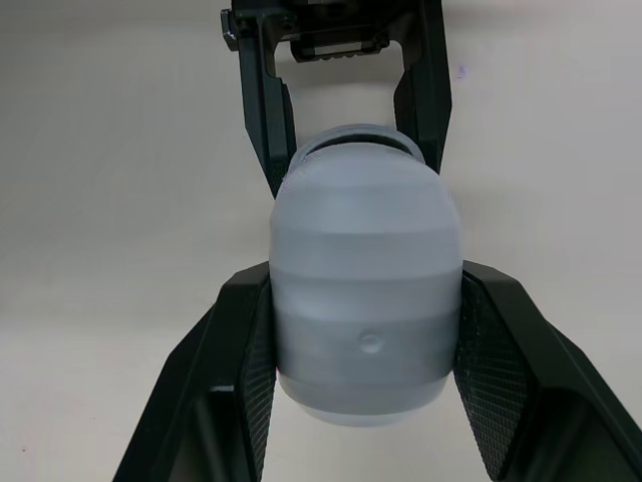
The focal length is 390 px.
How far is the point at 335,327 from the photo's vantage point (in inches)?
2.93

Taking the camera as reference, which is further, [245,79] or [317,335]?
[245,79]

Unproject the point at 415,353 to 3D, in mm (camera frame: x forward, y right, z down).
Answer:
(76, 18, 22)

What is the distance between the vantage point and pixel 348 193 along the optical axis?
0.076 metres

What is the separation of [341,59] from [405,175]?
4.33 inches

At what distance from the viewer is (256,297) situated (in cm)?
7.3

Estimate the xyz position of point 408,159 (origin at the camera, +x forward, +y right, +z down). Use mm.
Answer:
(83, 18, -18)

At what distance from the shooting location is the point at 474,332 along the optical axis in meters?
0.075

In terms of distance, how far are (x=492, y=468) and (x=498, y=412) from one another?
0.45 inches

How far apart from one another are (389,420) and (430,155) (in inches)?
3.54

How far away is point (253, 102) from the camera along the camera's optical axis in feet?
0.444

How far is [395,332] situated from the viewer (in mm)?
75

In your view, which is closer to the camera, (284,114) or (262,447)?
(262,447)

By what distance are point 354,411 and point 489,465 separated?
0.026 meters

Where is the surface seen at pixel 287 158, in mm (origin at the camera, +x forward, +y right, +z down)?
(136, -12, -29)

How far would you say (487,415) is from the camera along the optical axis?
0.231 feet

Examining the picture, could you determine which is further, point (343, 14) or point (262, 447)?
point (343, 14)

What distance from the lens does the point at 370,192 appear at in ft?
0.247

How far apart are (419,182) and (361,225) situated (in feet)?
0.051

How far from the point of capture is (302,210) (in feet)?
0.255

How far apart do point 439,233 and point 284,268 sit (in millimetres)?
31
